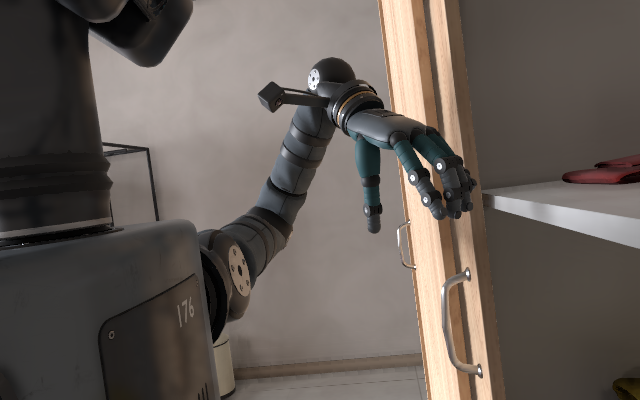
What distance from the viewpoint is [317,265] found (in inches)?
122.56

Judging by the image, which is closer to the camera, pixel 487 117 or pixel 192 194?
pixel 487 117

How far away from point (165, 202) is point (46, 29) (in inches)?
121.79

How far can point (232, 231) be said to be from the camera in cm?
56.4

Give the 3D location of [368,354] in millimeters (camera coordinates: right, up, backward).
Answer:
(324, -1032, -3103)

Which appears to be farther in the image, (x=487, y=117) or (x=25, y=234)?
(x=487, y=117)

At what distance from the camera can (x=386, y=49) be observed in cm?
145.7

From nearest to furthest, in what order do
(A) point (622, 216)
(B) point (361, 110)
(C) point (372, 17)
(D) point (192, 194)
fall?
(A) point (622, 216) → (B) point (361, 110) → (C) point (372, 17) → (D) point (192, 194)

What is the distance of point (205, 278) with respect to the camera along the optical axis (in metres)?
0.392

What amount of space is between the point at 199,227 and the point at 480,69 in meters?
2.732

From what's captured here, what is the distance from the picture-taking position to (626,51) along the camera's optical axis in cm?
69.2

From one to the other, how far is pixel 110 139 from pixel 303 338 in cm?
191.9

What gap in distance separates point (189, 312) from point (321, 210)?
2.781m

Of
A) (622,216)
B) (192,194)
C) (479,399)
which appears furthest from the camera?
(192,194)

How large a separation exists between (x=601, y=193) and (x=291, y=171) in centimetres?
38.1

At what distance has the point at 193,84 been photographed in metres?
3.150

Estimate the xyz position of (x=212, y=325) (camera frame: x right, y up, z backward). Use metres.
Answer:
(-0.092, -0.108, -0.398)

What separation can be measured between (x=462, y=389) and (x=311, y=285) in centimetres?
242.6

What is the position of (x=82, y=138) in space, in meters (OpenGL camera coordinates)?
(-0.139, 0.036, -0.272)

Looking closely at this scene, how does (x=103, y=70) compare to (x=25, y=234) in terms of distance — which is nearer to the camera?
(x=25, y=234)

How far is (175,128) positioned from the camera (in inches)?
125.26

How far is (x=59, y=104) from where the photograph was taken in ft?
0.866

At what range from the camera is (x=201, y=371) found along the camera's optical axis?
31.9 cm
